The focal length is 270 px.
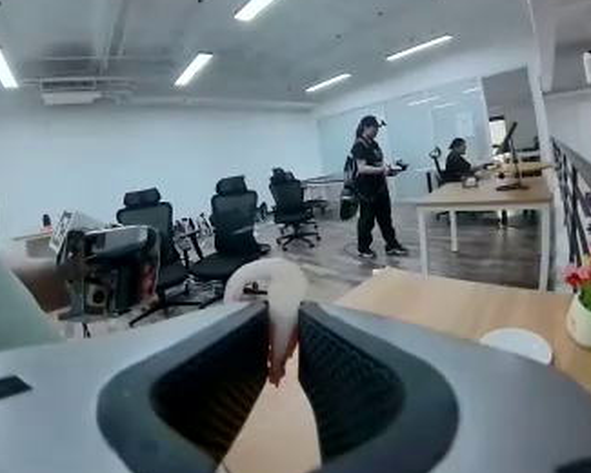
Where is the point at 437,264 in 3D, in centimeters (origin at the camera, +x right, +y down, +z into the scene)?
(142.8, 32.6, 266.8)

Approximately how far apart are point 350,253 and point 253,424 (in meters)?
3.047

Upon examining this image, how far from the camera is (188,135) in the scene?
501.8 centimetres

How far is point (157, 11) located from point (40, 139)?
3012 millimetres

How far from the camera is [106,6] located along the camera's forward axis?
1985 millimetres

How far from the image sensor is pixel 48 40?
91.29 inches

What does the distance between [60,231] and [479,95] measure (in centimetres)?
581.2

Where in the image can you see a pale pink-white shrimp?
(277, 302)

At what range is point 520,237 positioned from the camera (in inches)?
108.80

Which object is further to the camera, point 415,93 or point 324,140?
point 324,140

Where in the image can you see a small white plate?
(515, 346)

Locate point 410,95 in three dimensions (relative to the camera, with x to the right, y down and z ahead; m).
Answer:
(2.435, -2.832, 4.947)

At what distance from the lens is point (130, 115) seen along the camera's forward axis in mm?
4309

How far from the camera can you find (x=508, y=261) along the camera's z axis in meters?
2.345

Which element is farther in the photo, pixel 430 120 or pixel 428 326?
pixel 430 120

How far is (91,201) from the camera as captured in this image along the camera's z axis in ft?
13.516

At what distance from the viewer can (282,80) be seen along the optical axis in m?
5.663

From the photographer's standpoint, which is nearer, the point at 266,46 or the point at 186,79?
the point at 186,79

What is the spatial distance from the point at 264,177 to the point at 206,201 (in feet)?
4.899
